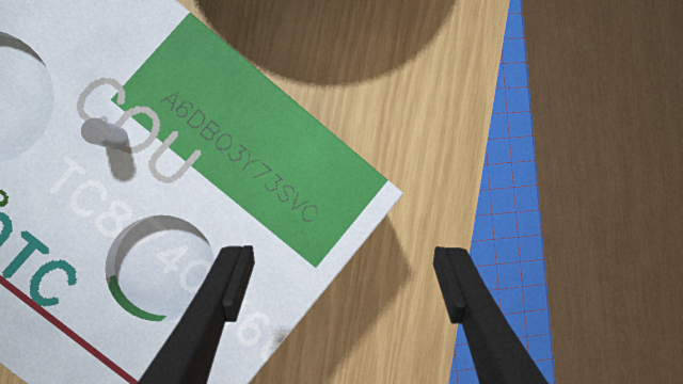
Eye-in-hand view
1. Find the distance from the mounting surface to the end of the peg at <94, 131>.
~1.1cm
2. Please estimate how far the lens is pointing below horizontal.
~85 deg
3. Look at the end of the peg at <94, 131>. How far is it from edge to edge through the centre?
~0.7cm
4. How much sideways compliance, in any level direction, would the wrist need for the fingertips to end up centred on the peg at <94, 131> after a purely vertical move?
~6.6cm
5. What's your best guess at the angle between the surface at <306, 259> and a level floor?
~0 deg
